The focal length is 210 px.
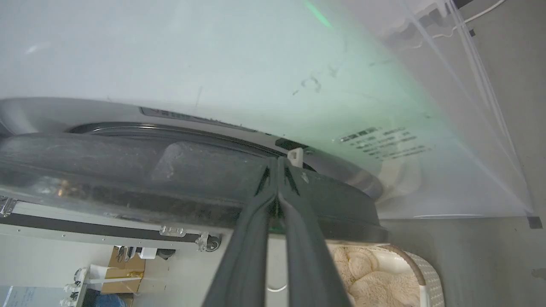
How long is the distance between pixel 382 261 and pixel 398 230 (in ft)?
0.28

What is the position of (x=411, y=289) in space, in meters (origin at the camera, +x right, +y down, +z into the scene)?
(0.284, 0.281, 0.412)

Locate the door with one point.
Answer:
(127,170)

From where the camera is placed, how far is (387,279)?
0.45m

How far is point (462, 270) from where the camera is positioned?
1.328ft

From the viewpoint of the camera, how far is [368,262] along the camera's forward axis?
1.682 feet

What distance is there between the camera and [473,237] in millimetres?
407

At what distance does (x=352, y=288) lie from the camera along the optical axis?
0.45 m

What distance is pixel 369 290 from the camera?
439mm

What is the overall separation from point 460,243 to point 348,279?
0.802 ft

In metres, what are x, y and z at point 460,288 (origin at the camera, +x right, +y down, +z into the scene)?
(0.378, 0.276, 0.397)

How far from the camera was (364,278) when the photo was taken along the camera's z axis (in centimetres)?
46.6

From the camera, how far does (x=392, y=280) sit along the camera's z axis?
443 millimetres
